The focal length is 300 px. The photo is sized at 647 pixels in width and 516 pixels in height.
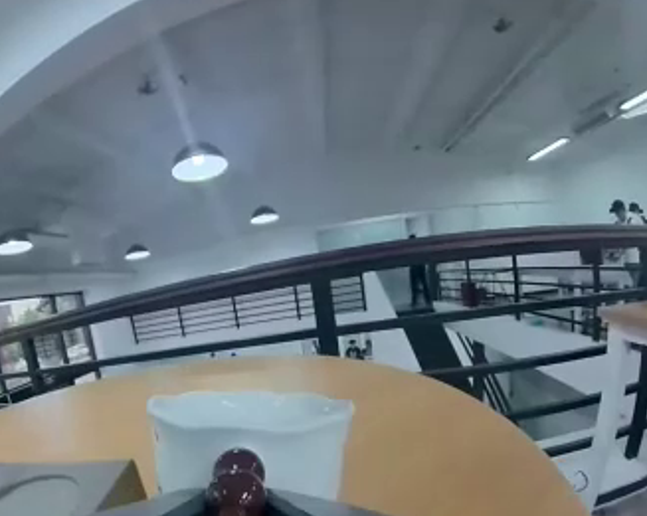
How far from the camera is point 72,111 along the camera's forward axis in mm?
2479

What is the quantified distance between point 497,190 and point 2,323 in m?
9.830

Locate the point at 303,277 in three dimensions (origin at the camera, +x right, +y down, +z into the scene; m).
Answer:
(-0.055, 0.055, 0.870)

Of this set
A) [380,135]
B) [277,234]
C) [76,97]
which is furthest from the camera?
[277,234]

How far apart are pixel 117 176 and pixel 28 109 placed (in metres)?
3.422

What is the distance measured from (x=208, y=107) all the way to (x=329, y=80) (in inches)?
59.27

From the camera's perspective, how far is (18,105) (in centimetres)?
100.0

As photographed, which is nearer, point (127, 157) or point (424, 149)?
point (127, 157)

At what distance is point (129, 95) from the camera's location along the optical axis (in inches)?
108.25

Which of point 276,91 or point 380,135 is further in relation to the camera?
point 380,135

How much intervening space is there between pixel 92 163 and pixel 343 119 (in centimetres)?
367.1

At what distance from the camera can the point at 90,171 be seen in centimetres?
354.5

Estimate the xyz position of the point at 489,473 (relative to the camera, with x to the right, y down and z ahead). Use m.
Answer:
(0.150, 0.164, 0.201)

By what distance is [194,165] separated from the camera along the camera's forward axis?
2492 millimetres

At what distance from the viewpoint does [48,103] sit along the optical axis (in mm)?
2176

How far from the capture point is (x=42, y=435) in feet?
0.908

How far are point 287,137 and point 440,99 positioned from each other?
234.7cm

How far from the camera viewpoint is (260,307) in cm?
639.6

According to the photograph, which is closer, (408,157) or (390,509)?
(390,509)

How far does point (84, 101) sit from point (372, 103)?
12.028ft

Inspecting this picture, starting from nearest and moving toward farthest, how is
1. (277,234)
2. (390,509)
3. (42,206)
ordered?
1. (390,509)
2. (42,206)
3. (277,234)

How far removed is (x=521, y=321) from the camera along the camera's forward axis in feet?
11.280

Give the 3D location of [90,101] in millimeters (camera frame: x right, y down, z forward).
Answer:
(-2243, -1819, 2504)
